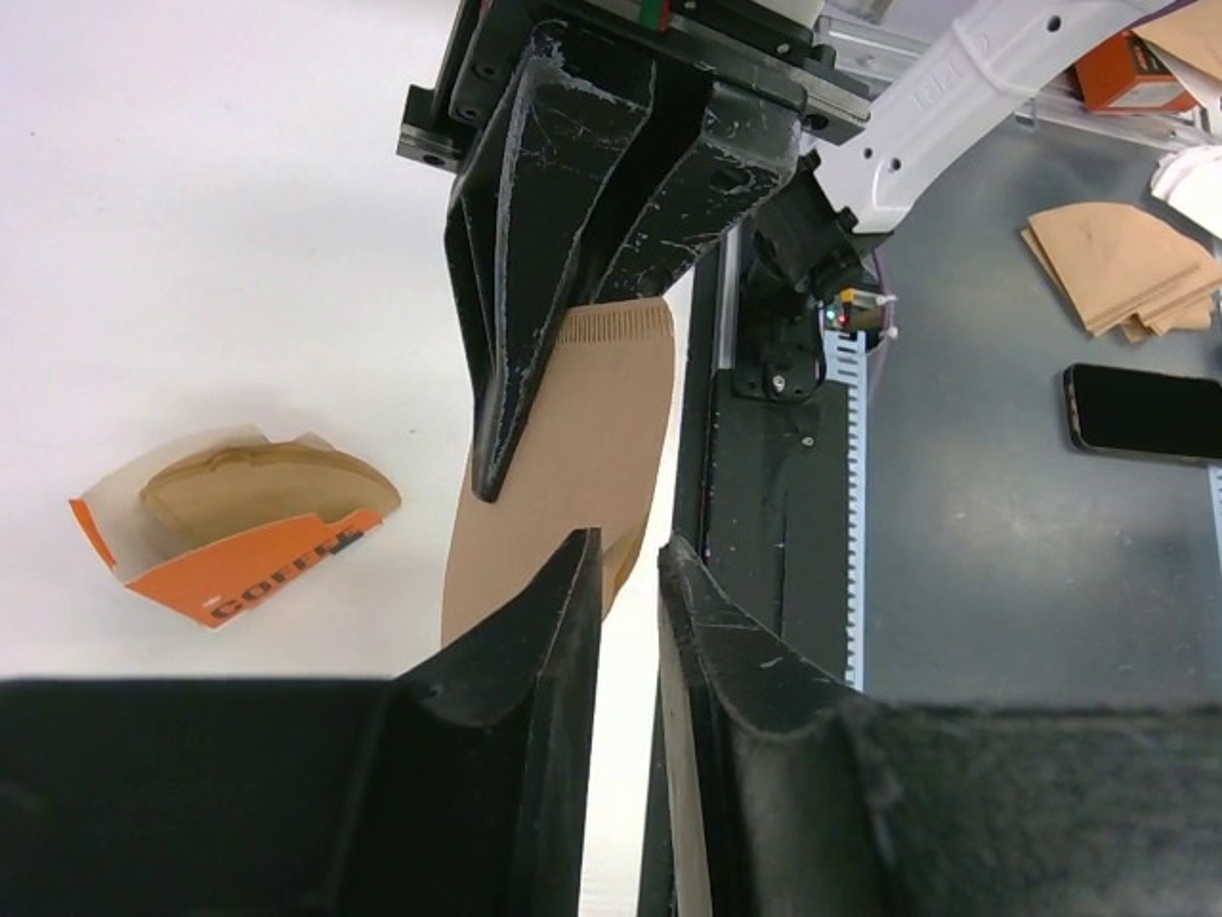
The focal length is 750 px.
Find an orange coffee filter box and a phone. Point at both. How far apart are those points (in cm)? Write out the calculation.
Orange coffee filter box: pixel (218, 516), depth ≈ 42.5 cm
Phone: pixel (1121, 409), depth ≈ 66.0 cm
Offset in the image plane ≈ 68.3 cm
Depth offset = 66.0 - 42.5 = 23.5 cm
Straight-line distance = √(offset in the image plane² + depth offset²) = √(68.3² + 23.5²) = 72.2 cm
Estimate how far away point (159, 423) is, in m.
0.51
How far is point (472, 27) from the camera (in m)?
0.14
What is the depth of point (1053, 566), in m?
0.62
